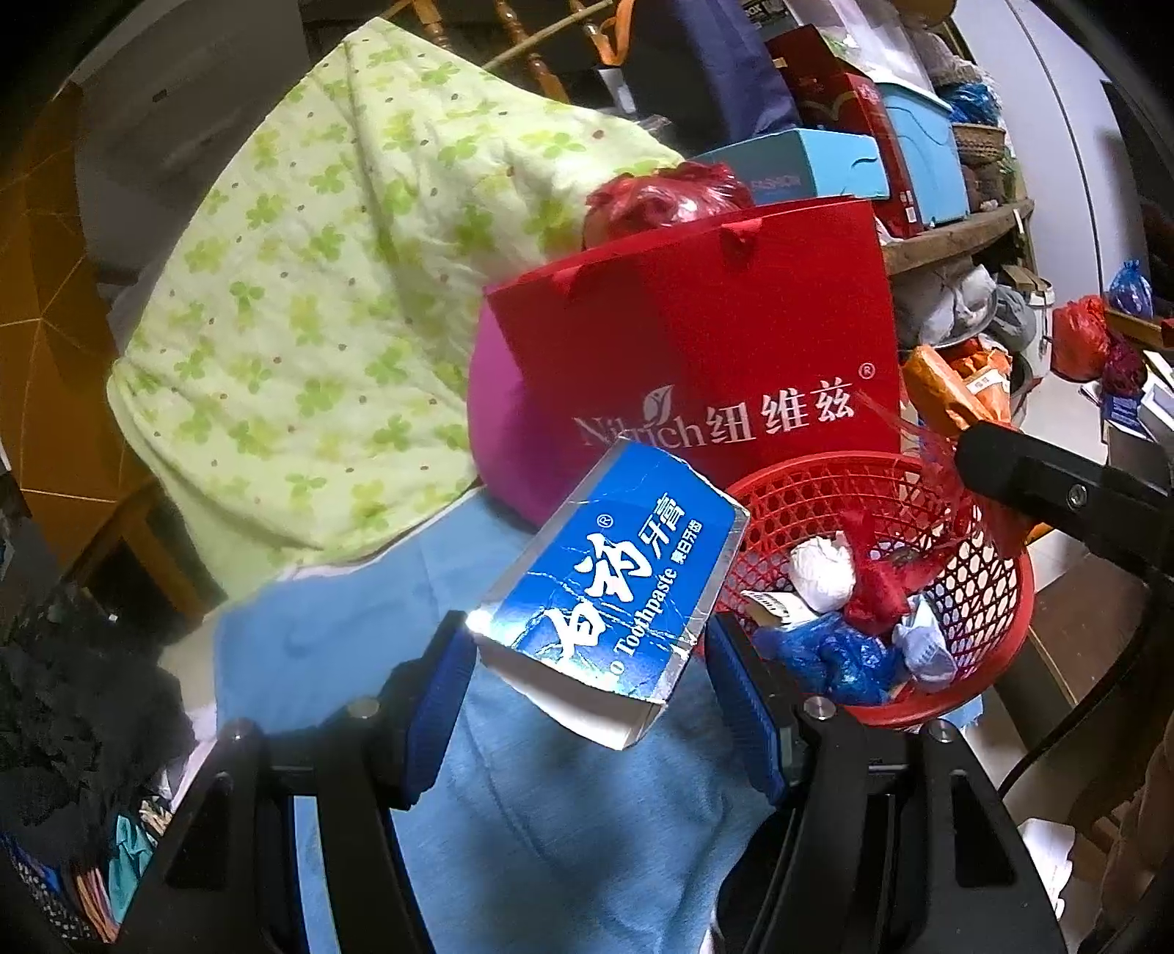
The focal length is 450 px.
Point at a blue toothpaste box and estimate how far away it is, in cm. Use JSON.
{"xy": [596, 617], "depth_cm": 11.0}
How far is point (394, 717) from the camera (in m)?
0.071
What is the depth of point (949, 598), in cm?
25.2
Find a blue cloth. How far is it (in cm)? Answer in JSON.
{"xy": [544, 839], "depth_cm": 26.7}
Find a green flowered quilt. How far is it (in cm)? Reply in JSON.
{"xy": [291, 376], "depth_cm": 89.3}
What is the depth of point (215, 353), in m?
0.792
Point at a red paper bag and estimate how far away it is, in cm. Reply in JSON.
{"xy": [727, 339], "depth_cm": 29.0}
